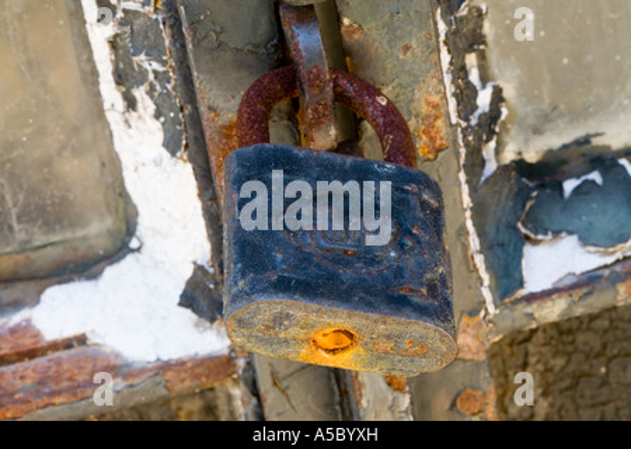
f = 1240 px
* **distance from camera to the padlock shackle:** 13.2 inches
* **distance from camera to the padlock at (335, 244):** 11.8 inches
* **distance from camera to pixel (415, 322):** 11.7 inches
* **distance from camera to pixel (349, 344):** 12.2 inches
